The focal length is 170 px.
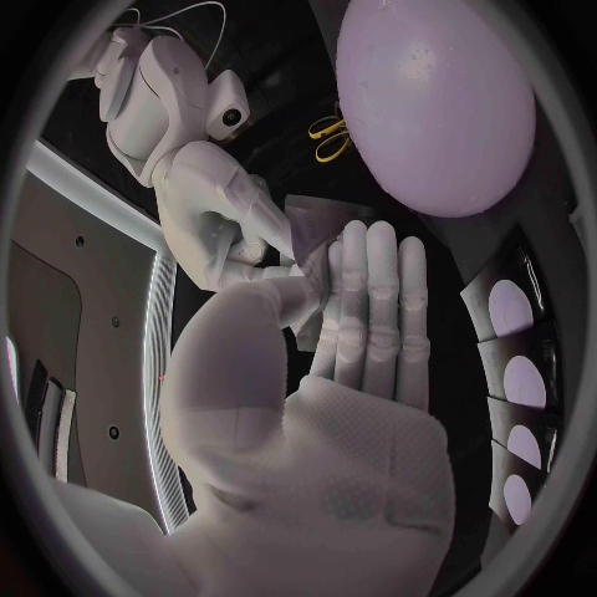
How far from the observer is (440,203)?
0.294 feet

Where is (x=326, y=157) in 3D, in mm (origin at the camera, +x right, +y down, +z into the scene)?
(57, -250, 317)

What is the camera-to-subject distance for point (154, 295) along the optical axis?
104.1 cm

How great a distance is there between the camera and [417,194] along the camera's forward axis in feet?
0.319

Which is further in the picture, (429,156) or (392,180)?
(392,180)

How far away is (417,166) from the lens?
7.9 cm

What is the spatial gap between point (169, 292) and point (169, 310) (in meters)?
0.119

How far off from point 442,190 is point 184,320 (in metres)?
1.351

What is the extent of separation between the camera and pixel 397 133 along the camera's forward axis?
7.2 centimetres

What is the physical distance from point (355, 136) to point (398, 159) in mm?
41

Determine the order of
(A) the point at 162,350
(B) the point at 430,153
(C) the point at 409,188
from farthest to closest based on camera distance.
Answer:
(A) the point at 162,350 → (C) the point at 409,188 → (B) the point at 430,153

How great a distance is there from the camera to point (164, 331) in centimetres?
106.2

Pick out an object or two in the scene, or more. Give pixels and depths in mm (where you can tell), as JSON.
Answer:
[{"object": "yellow-handled scissors", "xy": [328, 136], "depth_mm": 310}, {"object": "table", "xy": [279, 154]}]

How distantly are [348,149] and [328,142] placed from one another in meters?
0.046

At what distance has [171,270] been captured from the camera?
3.886 ft

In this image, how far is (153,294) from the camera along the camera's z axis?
1.032 meters

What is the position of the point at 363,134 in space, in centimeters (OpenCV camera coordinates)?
(4.5, -9.4, 9.3)

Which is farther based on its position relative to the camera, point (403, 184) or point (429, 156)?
point (403, 184)
